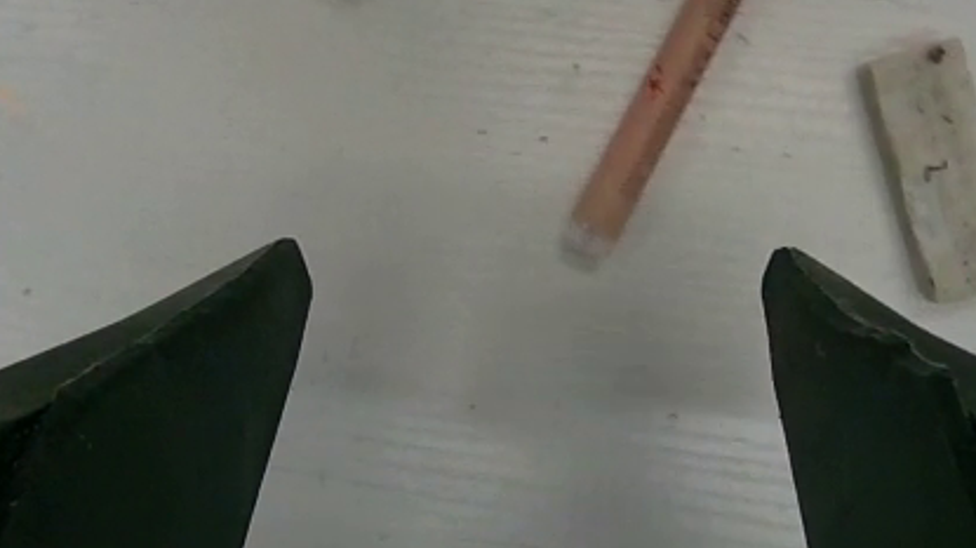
To center on the orange-tipped pen seen at x=687, y=76, the arm must translate right.
To center on the white eraser seen at x=946, y=168, the arm must translate right.
Along the tool axis, the white eraser seen at x=946, y=168 sits beyond the tool tip by 4.1cm.
Looking down the gripper's axis, the fingertips are behind the orange-tipped pen seen at x=687, y=76 by 5.9cm.
